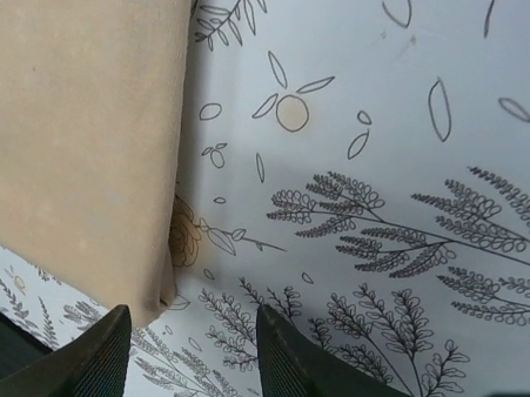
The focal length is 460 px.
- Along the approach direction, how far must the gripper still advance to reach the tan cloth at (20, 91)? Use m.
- 0.071 meters.
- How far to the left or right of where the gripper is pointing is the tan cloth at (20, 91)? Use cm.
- 6.3 centimeters left.
